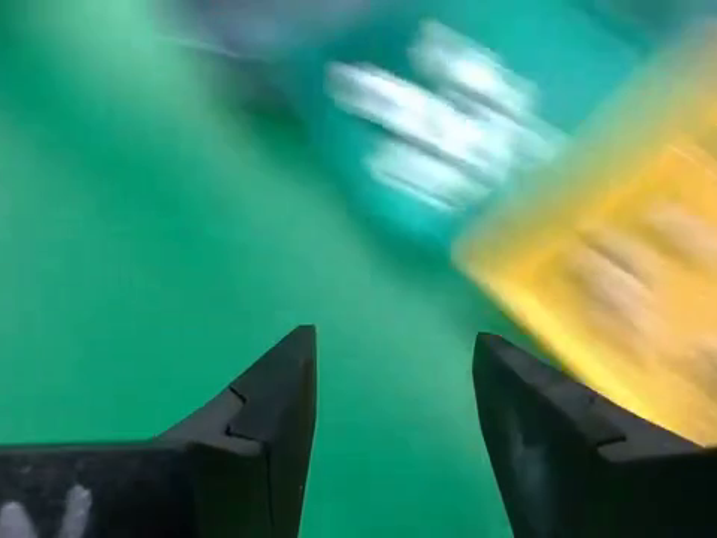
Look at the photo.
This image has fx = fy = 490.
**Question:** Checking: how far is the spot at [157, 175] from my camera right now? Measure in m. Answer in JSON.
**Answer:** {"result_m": 0.309}

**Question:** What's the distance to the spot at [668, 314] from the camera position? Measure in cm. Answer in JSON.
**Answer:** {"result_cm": 21.5}

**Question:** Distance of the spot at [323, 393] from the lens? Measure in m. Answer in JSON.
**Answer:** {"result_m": 0.238}

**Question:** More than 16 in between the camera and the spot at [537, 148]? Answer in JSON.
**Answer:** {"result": false}

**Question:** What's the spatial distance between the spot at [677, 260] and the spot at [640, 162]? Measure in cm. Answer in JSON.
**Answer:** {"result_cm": 4.8}

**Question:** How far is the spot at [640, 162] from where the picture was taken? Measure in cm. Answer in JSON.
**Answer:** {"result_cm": 22.1}

